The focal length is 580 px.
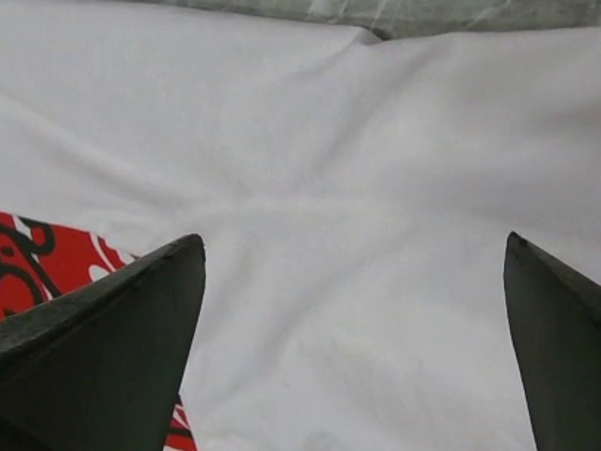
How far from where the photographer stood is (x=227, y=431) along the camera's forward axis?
0.34 meters

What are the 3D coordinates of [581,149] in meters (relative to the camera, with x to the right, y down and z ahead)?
(0.104, -0.028, 0.202)

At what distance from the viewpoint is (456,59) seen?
20.8cm

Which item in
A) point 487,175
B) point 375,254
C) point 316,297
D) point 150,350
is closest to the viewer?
point 150,350

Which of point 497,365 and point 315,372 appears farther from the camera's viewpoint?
point 315,372

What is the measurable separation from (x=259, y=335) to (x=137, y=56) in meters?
0.14

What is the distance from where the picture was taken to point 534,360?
0.12m

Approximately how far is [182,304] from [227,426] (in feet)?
0.71

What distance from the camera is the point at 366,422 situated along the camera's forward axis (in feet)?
0.96

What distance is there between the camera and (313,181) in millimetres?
247

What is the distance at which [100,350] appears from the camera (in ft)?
0.33

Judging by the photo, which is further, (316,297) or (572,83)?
(316,297)

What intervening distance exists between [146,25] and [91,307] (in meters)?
0.19

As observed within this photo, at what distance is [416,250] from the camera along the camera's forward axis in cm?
24.1

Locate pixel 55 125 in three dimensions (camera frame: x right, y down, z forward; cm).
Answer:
(-12.1, -5.0, 29.9)

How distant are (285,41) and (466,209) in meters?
0.10

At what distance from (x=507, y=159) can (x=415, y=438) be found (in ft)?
0.49

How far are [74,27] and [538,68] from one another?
0.21 metres

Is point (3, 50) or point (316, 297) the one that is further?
point (3, 50)

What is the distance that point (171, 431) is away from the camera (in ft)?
1.16

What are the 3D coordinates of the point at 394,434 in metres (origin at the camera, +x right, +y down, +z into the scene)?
(0.047, 0.102, 0.288)

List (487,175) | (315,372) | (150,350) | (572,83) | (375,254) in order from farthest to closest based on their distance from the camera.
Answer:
1. (315,372)
2. (375,254)
3. (487,175)
4. (572,83)
5. (150,350)

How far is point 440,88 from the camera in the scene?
213mm
